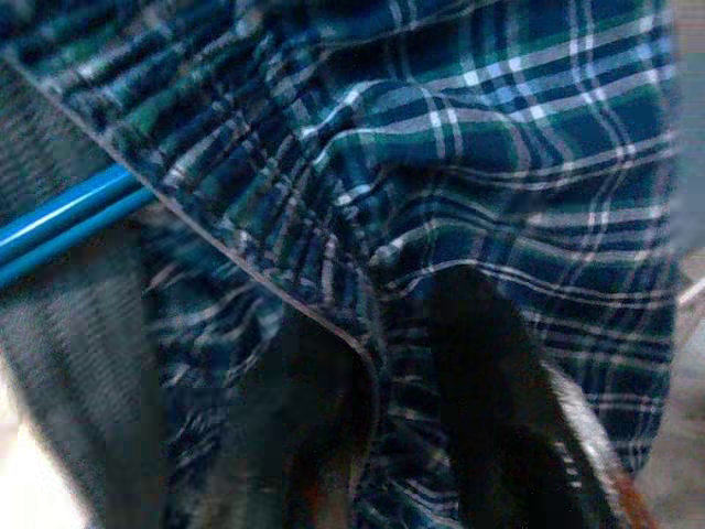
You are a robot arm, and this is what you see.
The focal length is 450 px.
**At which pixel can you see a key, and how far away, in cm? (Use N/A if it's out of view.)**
N/A

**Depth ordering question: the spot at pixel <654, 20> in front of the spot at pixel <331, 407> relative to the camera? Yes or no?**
no

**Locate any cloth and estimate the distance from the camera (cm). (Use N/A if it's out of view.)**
<441, 166>, 8.9 cm

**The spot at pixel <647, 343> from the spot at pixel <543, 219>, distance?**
4.0 cm

